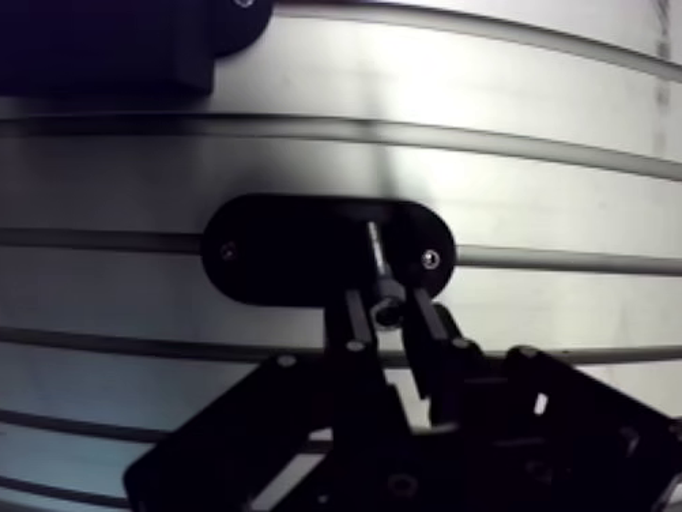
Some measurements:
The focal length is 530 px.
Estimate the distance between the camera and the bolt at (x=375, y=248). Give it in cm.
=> 19.4 cm
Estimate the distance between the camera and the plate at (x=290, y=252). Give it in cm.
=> 20.4 cm
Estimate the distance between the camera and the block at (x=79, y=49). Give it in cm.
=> 12.3 cm
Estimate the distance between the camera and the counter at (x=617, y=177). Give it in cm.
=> 22.3 cm
